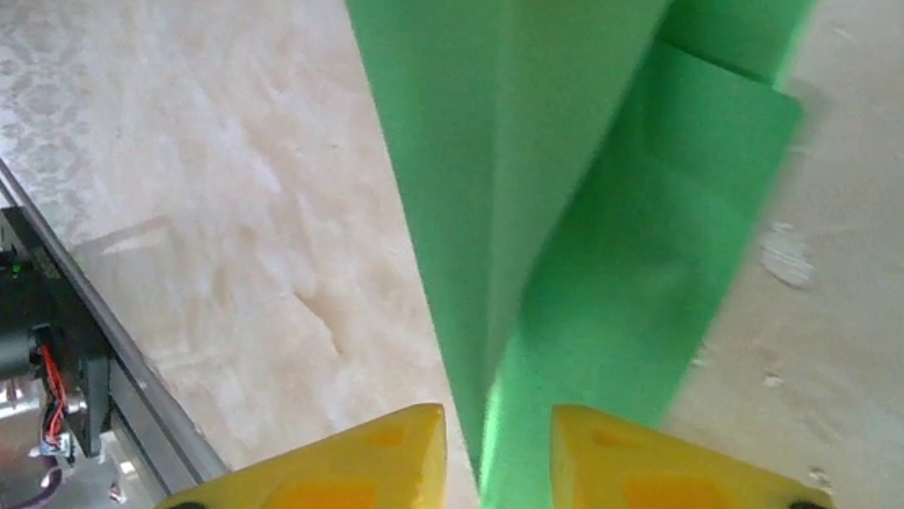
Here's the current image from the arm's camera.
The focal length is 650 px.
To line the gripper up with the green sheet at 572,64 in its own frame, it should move 1.1cm right and 4.7cm up.
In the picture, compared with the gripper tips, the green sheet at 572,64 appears higher.
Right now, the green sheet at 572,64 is 5.6cm from the gripper tips.
